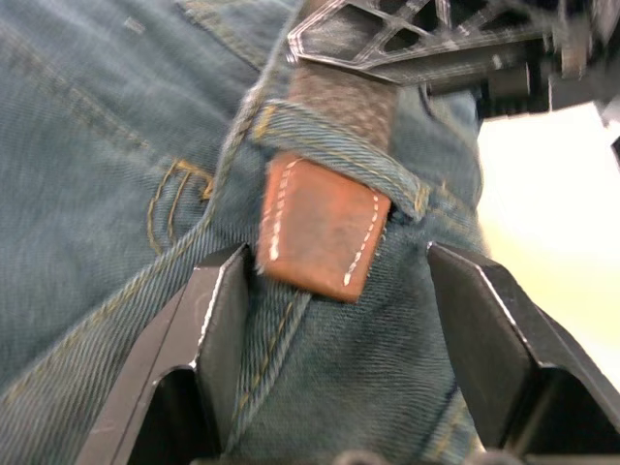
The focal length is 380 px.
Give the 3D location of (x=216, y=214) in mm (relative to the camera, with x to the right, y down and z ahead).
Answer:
(-26, -4, 108)

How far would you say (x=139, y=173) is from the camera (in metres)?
0.106

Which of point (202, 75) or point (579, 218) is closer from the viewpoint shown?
point (202, 75)

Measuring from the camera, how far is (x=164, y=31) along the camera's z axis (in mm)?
146

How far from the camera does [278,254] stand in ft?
0.290

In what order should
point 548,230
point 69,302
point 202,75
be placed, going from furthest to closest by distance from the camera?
point 548,230 > point 202,75 > point 69,302

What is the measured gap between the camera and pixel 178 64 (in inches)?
5.47

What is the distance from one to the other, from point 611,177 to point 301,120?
25.6 centimetres

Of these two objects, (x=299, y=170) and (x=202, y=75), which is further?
(x=202, y=75)

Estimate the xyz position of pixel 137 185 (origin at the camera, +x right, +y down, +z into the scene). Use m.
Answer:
(-0.047, -0.012, 0.104)

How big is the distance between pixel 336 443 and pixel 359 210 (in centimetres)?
5.6

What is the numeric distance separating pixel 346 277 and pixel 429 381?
3.5cm

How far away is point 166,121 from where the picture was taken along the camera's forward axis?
0.383 ft

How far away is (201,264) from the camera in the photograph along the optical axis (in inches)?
3.11

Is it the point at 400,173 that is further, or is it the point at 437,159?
the point at 437,159

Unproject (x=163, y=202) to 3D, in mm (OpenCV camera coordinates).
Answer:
(-39, -7, 104)

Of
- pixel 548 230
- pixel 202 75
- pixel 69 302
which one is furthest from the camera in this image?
pixel 548 230

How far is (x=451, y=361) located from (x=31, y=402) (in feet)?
0.286

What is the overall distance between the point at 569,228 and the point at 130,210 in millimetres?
204

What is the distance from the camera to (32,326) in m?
0.081

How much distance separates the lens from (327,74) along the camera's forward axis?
0.350 ft

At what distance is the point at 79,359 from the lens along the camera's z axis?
78 mm

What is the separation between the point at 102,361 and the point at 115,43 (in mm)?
109
